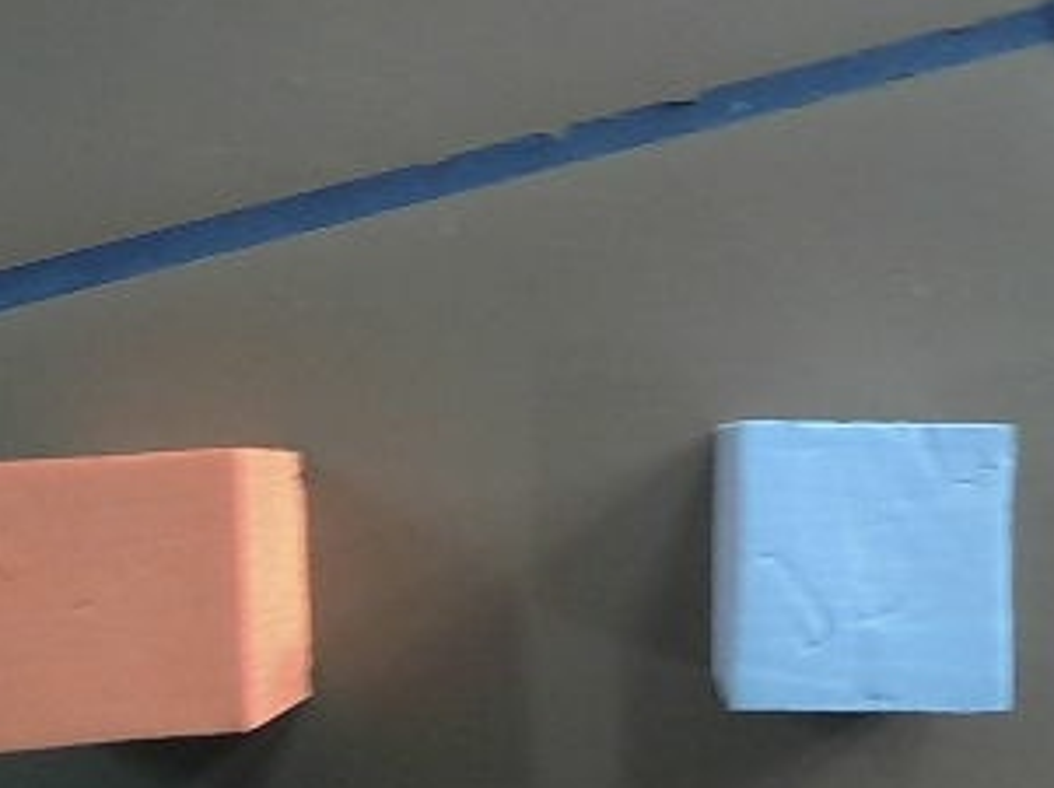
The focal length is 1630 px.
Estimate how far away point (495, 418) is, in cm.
34.4
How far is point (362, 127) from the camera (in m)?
0.35
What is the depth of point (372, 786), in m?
0.34
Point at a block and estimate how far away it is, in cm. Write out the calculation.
Location: (859, 527)
Opposite edges: (862, 709), (867, 425)
Apparent size = sqrt((867 - 862)**2 + (709 - 425)**2) = 284 px
True size ~ 5.3 cm
Depth = focal length * true size / apparent size = 1630 * 5.3 / 284 = 30.4 cm
